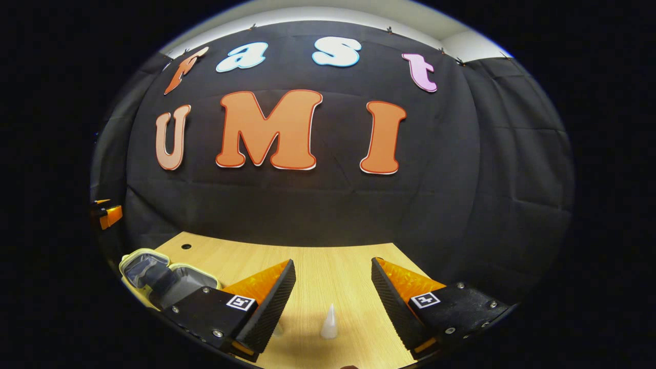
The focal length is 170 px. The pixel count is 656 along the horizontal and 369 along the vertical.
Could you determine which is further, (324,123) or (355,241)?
(355,241)

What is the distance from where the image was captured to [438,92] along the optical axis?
50.3 centimetres

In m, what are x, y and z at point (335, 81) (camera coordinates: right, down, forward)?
(0.024, -0.413, 0.445)

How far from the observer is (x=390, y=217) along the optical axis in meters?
0.680

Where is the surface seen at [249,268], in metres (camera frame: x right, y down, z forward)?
(-0.286, 0.326, 0.476)

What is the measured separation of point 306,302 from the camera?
35.9 centimetres

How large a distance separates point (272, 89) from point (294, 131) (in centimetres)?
19.2

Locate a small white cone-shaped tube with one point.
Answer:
[329,323]

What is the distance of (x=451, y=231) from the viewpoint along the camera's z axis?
1.960 ft

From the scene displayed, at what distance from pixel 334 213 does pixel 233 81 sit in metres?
0.691

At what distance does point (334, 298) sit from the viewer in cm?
38.5

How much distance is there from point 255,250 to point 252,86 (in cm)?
71.5

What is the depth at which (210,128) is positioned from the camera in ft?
1.401

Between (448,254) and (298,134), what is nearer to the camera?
(298,134)

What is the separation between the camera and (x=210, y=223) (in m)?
0.571

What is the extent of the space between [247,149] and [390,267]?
52.5 centimetres

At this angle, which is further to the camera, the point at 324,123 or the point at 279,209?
the point at 279,209

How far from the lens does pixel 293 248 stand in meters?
0.666
